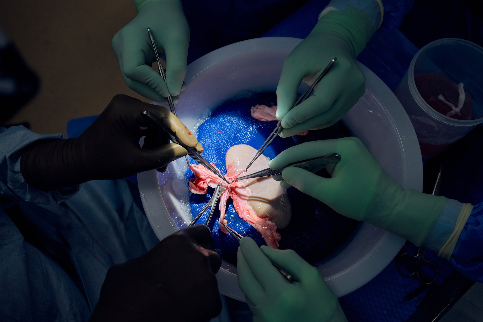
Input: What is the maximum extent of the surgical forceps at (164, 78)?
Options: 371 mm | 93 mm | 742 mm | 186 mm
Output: 186 mm
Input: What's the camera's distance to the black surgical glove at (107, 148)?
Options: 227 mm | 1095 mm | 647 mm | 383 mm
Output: 383 mm
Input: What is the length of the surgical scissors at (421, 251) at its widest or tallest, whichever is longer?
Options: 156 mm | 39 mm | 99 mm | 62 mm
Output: 156 mm
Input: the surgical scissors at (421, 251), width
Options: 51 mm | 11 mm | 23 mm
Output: 51 mm
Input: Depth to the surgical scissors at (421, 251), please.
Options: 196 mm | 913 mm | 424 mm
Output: 424 mm
